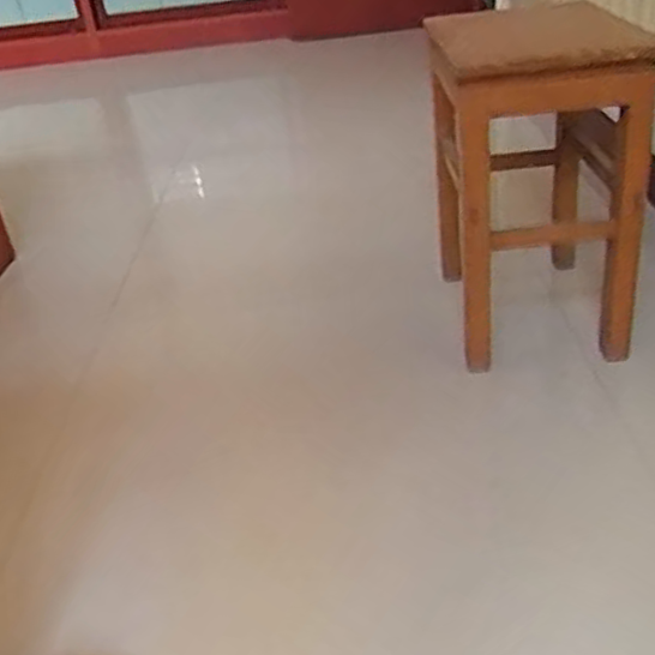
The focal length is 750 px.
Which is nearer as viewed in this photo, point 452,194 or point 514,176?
point 452,194

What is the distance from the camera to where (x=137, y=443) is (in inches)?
46.24

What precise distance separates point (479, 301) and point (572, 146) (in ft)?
0.89

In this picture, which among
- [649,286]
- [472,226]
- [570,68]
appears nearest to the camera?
[570,68]

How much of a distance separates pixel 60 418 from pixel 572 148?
85.5cm

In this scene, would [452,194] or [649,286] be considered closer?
[452,194]

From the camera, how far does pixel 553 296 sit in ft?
4.16

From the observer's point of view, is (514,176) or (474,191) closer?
(474,191)

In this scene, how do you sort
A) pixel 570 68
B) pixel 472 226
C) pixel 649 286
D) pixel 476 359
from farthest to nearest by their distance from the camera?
pixel 649 286, pixel 476 359, pixel 472 226, pixel 570 68

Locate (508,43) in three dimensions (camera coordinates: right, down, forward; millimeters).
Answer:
(282, -443, 1154)

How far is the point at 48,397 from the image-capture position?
3.845ft

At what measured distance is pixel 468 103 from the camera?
2.870 feet

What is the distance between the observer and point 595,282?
1.24 m

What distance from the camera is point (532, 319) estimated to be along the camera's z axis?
1329mm

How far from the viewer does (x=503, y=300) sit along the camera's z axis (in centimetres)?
134.6

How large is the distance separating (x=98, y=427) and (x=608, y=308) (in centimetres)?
77.2

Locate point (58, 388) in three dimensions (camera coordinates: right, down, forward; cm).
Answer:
(-42.7, 9.6, 120.3)

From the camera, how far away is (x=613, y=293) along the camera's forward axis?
101.4 centimetres

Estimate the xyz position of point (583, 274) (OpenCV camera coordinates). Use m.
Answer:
(0.440, -0.092, 1.275)

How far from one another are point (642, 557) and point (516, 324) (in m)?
0.47

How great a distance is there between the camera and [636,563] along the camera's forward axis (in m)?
1.36

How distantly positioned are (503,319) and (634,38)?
566mm

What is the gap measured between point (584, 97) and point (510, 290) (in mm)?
469
